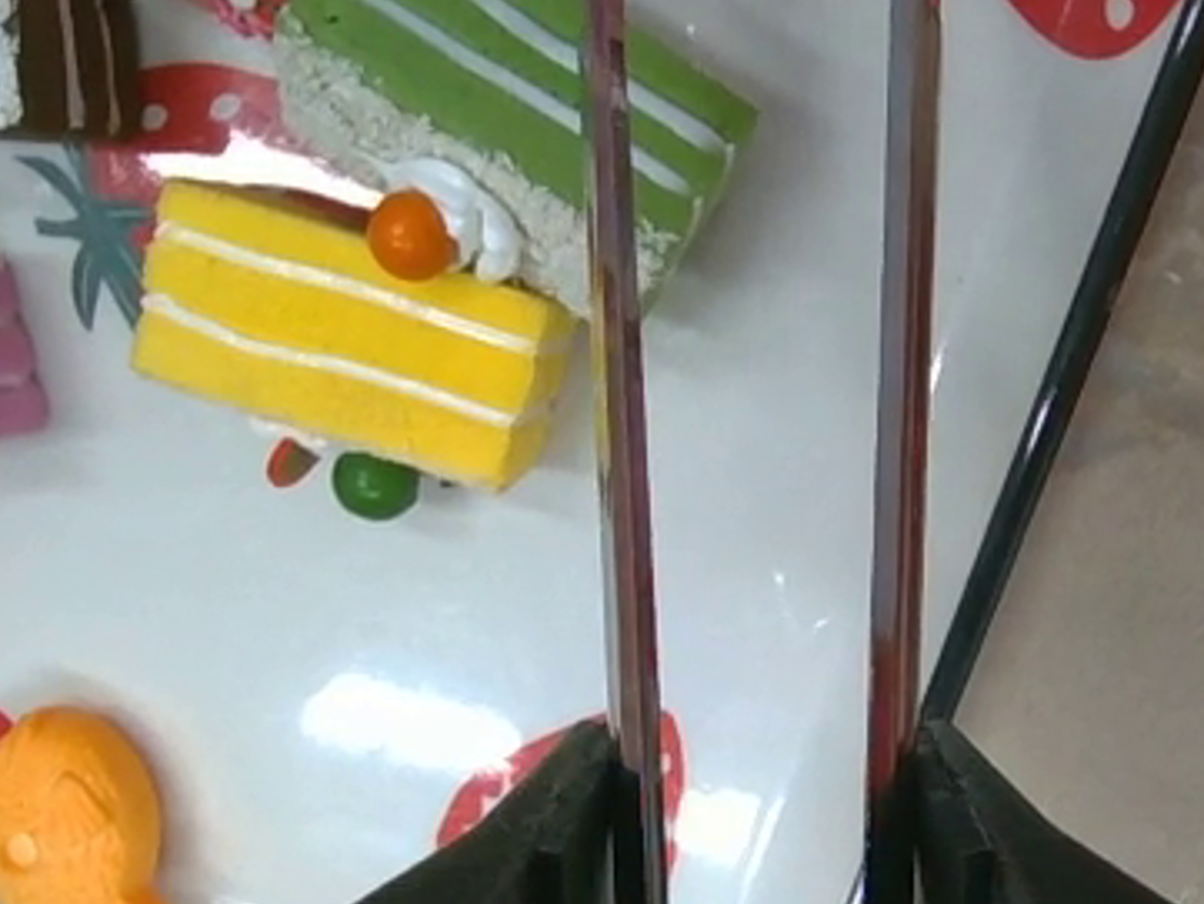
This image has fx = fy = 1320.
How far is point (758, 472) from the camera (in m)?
0.237
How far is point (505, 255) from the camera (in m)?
0.196
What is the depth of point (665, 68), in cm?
19.7
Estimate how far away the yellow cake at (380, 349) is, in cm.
20.9
